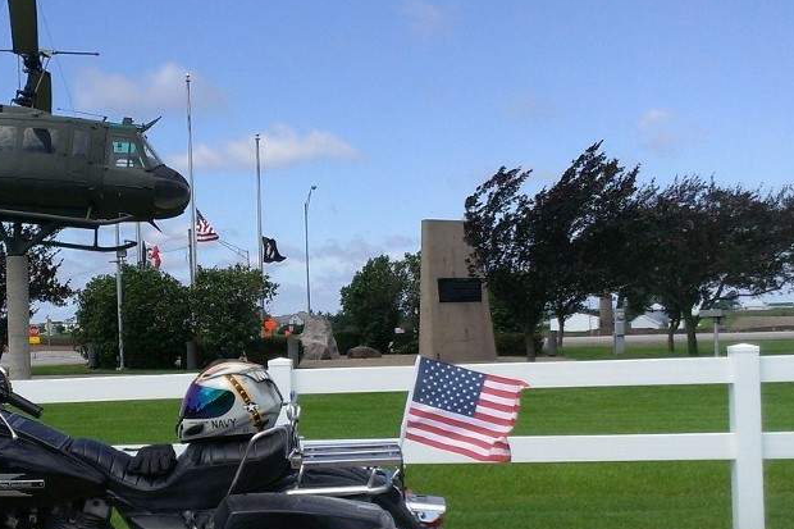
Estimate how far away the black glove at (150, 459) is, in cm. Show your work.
Opposite edges: (129, 463), (177, 463)
True span ≈ 19.0 cm
Span in the image = 177 − 129 = 48 px
Focal length ≈ 1210 px
Depth = focal length × true span ÷ span in the image = 1210 × 19.0 ÷ 48 = 479.0 cm
